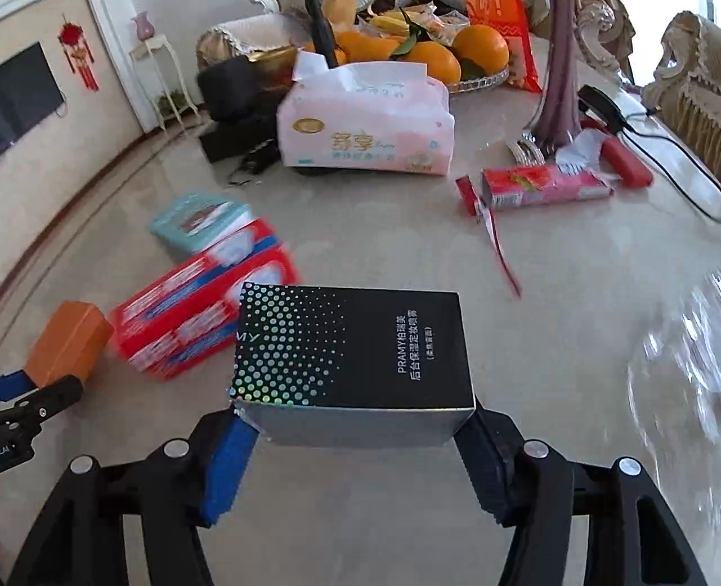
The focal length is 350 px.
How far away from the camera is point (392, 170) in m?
0.27

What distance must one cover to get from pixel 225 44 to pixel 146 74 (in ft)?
7.22

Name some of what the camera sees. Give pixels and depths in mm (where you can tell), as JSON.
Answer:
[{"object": "purple vase", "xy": [557, 48], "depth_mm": 193}, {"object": "tissue pack", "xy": [366, 130], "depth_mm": 244}, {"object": "pink wrapper", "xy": [543, 189], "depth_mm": 205}, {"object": "cable", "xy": [707, 157]}]

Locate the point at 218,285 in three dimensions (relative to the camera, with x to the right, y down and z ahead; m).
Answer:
(-0.069, -0.004, 0.160)

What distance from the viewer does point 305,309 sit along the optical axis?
102mm

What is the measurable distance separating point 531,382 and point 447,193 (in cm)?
15.6

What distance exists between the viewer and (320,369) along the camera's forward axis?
0.298ft

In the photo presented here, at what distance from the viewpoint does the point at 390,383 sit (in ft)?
0.29

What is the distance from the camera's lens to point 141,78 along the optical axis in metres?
2.28

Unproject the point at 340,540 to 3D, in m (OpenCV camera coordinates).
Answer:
(-0.008, 0.099, 0.112)

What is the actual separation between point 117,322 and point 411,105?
0.25 m

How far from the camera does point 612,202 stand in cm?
20.6

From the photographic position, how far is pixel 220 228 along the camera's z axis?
19.0 cm

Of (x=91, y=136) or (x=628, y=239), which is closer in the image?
(x=628, y=239)

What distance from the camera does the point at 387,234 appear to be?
0.23 metres

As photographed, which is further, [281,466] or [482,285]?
[482,285]

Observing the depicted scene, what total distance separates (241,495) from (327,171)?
0.27 meters

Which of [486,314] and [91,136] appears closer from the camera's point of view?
[486,314]
